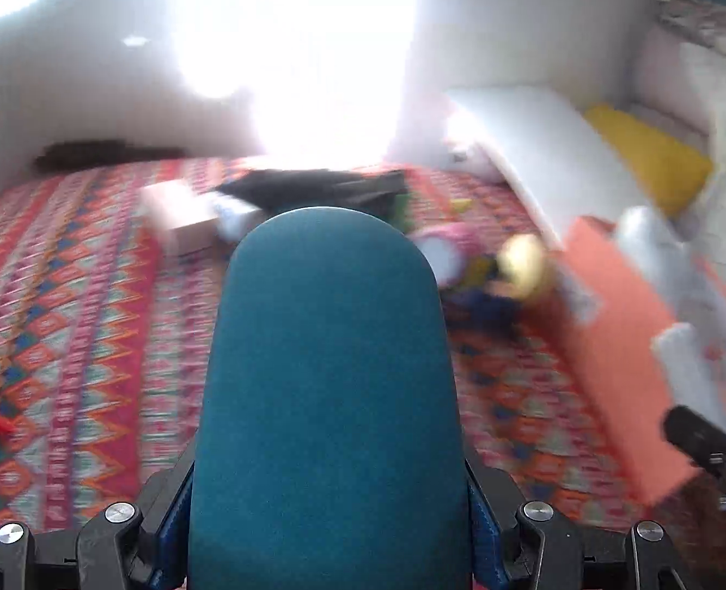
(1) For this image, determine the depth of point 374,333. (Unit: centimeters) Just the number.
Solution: 9.0
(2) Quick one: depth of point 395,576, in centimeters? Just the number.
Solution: 5.9
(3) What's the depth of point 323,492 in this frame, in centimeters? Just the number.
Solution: 6.8
